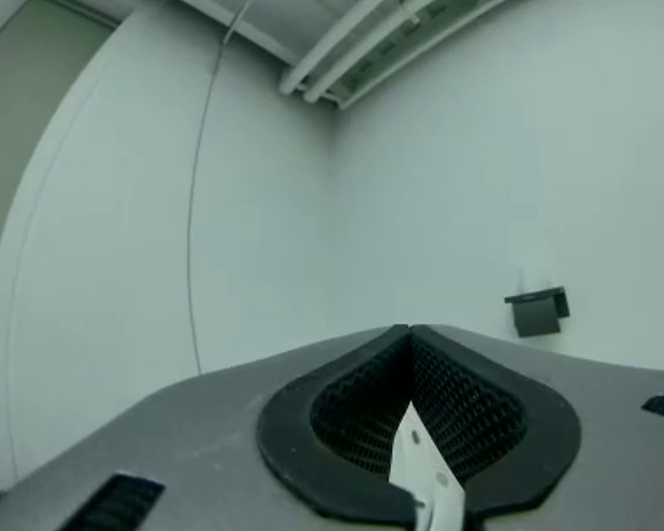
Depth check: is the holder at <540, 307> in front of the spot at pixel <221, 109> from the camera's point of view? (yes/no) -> yes
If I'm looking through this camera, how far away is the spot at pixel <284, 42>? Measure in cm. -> 130.9cm
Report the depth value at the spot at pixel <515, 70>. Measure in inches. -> 28.9in
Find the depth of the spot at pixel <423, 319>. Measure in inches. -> 41.0in
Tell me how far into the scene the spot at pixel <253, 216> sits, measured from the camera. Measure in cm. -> 130.8cm
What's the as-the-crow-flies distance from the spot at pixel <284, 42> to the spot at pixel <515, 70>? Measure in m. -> 1.380m
